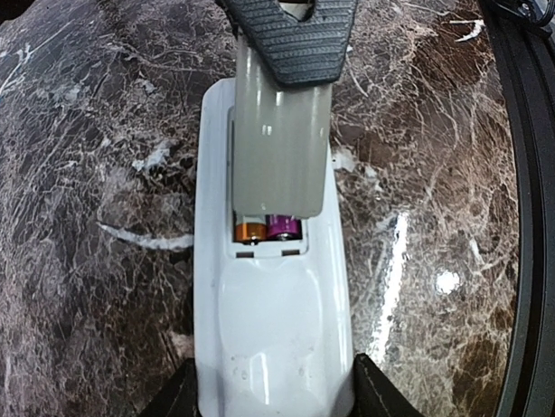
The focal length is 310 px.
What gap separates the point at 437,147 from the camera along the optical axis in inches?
5.07

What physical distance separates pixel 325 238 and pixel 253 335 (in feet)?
0.118

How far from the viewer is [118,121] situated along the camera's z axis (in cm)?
13.5

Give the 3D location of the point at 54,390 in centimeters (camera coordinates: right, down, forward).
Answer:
(-9.1, 7.5, 8.9)

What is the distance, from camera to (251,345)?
0.080 meters

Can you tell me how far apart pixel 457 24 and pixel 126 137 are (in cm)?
22.5

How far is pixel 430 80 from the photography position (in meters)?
0.145

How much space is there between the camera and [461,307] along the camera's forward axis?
0.103 m

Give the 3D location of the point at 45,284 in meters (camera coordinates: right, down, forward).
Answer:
(-0.100, 0.033, 0.105)

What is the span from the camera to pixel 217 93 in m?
0.115

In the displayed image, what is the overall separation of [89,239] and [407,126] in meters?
0.149

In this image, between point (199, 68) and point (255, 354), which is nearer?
point (255, 354)

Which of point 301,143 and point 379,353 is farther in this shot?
point 379,353

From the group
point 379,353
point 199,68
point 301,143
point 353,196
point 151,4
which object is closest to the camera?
point 301,143

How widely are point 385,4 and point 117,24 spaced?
0.603ft

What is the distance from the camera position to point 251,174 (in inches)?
2.91

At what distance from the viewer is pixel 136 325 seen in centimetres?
10.1

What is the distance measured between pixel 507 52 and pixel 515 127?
7.8cm

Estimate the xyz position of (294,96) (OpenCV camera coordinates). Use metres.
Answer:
(0.004, -0.026, 0.069)

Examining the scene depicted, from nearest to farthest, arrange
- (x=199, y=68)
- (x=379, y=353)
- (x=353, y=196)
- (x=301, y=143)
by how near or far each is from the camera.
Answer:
(x=301, y=143)
(x=379, y=353)
(x=353, y=196)
(x=199, y=68)

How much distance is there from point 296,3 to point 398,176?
0.271 ft

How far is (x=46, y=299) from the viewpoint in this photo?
103mm
